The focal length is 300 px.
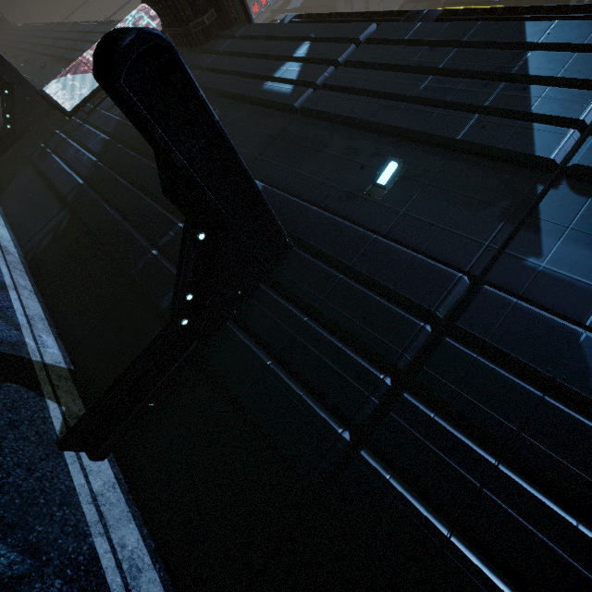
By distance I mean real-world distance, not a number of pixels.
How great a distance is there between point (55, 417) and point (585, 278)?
833 centimetres

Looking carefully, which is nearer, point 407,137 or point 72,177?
point 407,137

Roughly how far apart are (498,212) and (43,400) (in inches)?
327

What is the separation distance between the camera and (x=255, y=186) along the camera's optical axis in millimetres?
4332

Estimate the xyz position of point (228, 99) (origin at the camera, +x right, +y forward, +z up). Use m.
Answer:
(-2.21, 9.73, 6.46)

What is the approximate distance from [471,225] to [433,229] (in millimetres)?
567

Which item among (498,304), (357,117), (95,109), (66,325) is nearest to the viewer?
(498,304)

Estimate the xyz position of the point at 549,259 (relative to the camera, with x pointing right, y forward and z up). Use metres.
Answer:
(3.62, 4.22, 0.52)

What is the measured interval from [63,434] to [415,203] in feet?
23.7

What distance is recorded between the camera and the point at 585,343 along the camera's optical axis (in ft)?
11.4

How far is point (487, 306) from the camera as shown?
4020 millimetres

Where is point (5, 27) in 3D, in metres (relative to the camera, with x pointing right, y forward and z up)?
(-40.91, 41.62, 37.79)

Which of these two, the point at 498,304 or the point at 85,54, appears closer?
the point at 498,304

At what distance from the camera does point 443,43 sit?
274 inches

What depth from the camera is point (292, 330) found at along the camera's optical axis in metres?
4.88

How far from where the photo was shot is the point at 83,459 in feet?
15.5

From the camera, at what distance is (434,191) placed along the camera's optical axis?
17.7ft

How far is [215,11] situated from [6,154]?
1309cm

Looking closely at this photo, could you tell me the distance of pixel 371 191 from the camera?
5898 mm

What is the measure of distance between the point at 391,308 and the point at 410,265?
78cm

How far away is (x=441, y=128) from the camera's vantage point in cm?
573

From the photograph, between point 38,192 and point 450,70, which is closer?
point 450,70

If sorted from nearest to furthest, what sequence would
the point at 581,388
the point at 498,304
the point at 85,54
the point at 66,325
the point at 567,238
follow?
the point at 581,388
the point at 498,304
the point at 567,238
the point at 66,325
the point at 85,54
